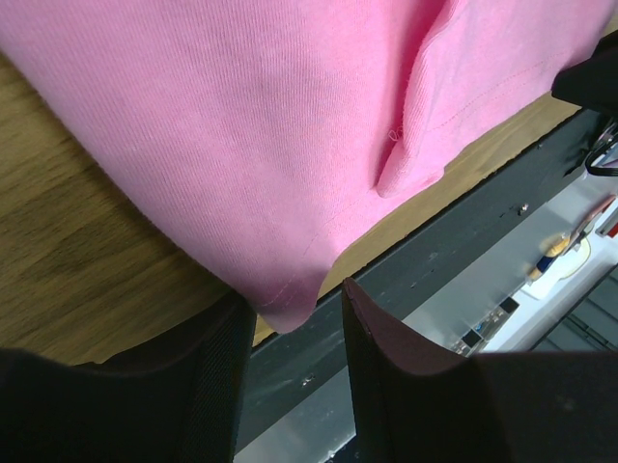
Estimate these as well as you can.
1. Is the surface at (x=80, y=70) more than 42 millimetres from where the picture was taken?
Yes
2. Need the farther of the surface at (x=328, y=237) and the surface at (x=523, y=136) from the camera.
The surface at (x=523, y=136)
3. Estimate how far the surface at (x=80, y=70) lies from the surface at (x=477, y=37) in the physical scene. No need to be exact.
119 millimetres
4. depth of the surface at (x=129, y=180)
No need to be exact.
83 millimetres
